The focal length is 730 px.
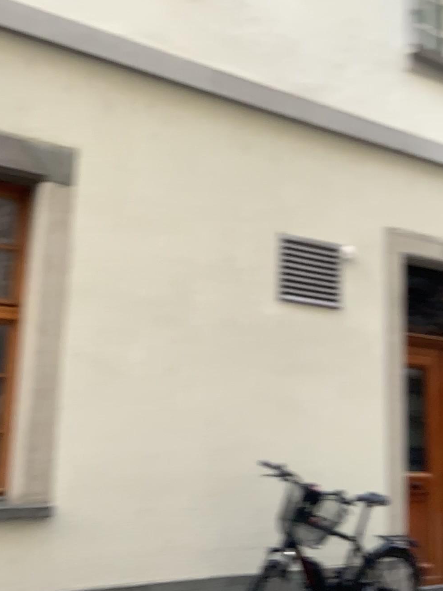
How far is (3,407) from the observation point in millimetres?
4112

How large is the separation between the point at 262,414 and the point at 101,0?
9.52 feet

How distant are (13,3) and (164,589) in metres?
3.58

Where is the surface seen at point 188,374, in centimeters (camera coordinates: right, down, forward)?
(-21, 50, 466)

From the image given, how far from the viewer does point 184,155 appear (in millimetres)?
4852

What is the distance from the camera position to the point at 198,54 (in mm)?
4877

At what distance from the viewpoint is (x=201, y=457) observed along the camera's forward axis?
4.64 metres

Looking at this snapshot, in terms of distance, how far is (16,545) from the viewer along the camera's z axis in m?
3.91

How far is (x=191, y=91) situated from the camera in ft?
16.2

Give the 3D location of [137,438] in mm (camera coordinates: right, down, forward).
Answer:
(-511, 868, 4411)

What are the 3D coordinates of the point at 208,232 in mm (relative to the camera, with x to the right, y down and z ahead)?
(-88, -420, 4869)

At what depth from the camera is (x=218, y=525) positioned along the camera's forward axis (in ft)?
15.2

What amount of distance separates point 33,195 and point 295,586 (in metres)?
2.90

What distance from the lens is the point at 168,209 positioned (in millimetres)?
4726

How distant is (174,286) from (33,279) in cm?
95

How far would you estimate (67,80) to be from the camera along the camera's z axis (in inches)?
174
